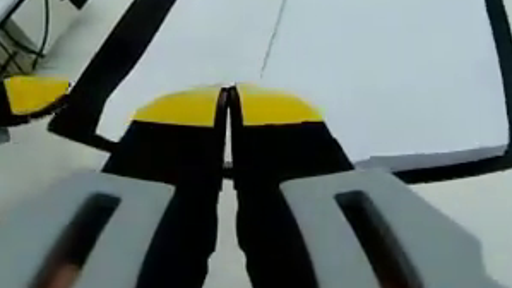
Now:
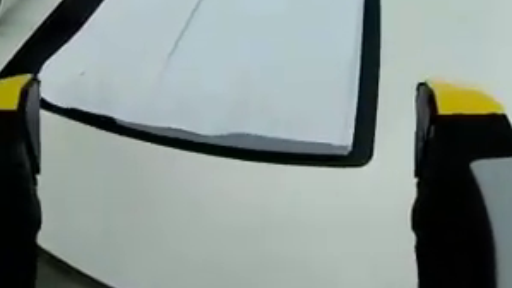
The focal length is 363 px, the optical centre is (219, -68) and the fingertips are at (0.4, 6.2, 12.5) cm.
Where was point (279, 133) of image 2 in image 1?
[423, 147]
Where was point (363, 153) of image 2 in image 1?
out of view
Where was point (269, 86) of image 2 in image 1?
[398, 89]
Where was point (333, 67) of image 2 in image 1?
[471, 51]
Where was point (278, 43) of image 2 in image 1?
[394, 36]
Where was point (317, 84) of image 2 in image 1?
[455, 77]
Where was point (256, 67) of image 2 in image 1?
[375, 69]
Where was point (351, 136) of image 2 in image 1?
[507, 131]
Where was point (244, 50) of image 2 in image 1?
[355, 51]
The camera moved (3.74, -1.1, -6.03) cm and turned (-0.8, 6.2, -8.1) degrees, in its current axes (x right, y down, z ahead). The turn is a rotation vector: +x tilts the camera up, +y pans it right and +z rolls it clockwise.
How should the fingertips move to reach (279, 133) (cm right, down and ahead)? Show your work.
Match in image 1: (423, 147)
Lens distortion: too large to triangulate
Depth ≈ 23.0 cm
Right of the camera ≈ 4.3 cm
Down from the camera ≈ 14.5 cm
From the fingertips = (right, down, depth) - fingertips = (4.3, 14.5, 23.0) - (0.4, 6.2, 12.5) = (3.9, 8.3, 10.5) cm
Would the fingertips close on that exact spot? no
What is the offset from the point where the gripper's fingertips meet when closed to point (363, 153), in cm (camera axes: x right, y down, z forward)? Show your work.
Match in image 1: out of view, so can't triangulate
Depth ≈ 19.9 cm
Right of the camera ≈ 9.8 cm
Down from the camera ≈ 15.1 cm
From the fingertips = (right, down, depth) - fingertips = (9.8, 15.1, 19.9) - (0.4, 6.2, 12.5) = (9.4, 8.9, 7.4) cm
Would the fingertips close on that exact spot? no
